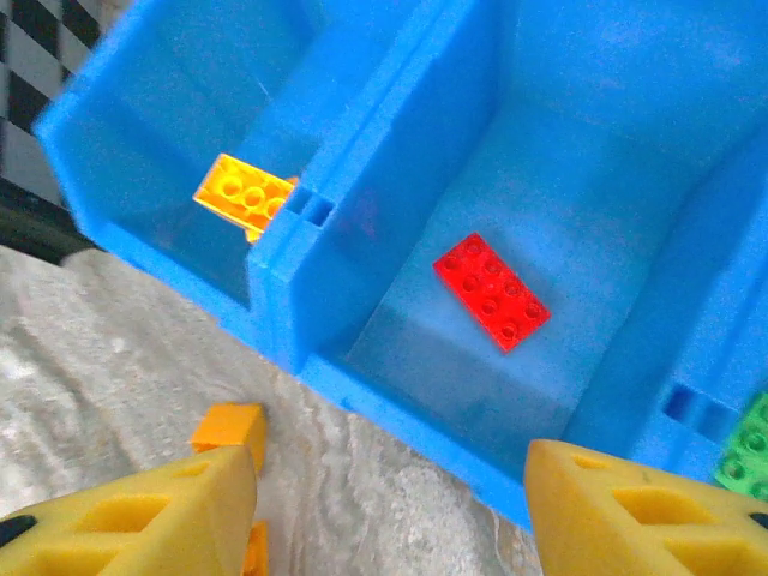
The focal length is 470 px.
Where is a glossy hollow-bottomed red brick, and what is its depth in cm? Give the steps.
Location: (497, 299)
Edge pixels: (453, 248), (530, 335)
Apparent size = sqrt((530 - 453)^2 + (335 - 248)^2) = 116 px
Actual size ≈ 6.4 cm
Distance from the camera = focal length * actual size / apparent size = 470 * 6.4 / 116 = 25.9 cm
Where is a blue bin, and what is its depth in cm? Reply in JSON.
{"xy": [582, 132], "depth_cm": 29.3}
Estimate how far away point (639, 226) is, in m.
0.272
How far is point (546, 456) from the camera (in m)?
0.082
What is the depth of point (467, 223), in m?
0.291
